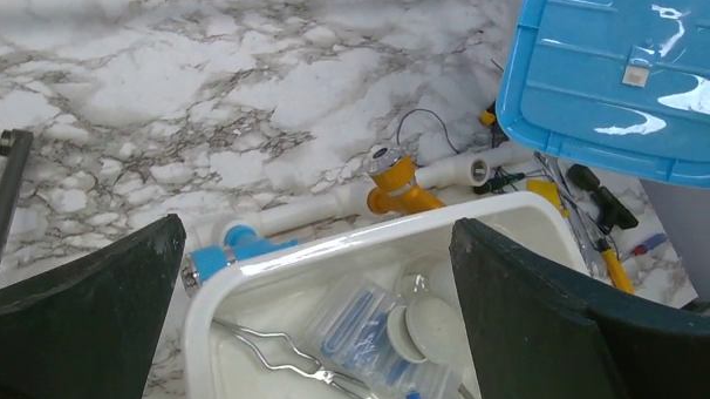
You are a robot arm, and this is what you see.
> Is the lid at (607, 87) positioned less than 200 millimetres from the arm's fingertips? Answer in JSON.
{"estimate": false}
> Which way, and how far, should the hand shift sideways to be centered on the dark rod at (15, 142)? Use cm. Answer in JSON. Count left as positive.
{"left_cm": 26.6}
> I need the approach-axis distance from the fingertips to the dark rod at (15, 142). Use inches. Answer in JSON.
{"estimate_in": 7.3}
